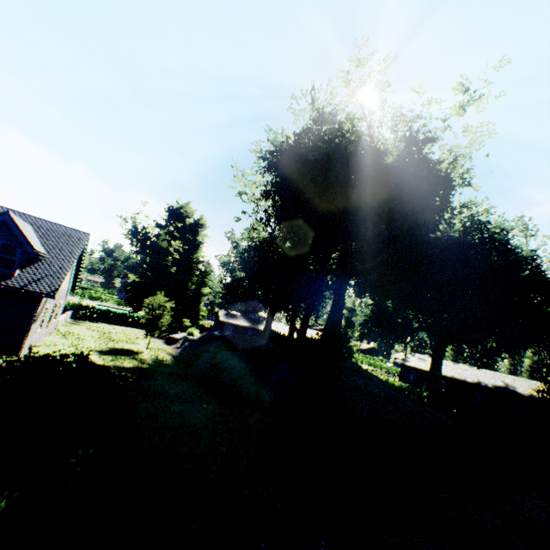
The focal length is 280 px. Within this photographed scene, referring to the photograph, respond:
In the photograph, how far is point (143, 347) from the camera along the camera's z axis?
981 inches

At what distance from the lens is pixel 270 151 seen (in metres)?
29.2

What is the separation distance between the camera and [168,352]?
993 inches

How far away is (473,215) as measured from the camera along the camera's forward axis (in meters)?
29.5

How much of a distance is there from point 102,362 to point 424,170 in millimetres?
24157

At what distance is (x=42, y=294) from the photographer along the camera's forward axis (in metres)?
14.5

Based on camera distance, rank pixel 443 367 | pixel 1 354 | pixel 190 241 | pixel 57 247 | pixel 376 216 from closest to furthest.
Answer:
pixel 1 354 < pixel 57 247 < pixel 376 216 < pixel 443 367 < pixel 190 241

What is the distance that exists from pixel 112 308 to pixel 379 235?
66.6m

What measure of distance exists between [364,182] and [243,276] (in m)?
48.8

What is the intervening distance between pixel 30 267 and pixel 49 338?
709 cm

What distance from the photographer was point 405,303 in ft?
121

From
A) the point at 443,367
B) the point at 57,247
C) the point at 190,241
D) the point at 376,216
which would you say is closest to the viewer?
the point at 57,247

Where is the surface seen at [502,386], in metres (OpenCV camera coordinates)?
(30.92, 15.14, 37.41)

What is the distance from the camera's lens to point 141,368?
59.4 ft

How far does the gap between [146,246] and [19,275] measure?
31305 mm

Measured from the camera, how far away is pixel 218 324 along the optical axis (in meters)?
69.0

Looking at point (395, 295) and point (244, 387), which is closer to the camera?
point (244, 387)

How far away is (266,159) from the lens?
3028 cm

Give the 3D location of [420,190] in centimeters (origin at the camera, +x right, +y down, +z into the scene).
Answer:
(956, -556, 1805)

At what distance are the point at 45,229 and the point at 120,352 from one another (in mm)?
9889

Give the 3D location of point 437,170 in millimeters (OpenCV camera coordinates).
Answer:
(15203, -9747, 25672)

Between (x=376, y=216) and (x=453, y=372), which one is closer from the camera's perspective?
(x=376, y=216)

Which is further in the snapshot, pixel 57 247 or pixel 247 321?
pixel 247 321
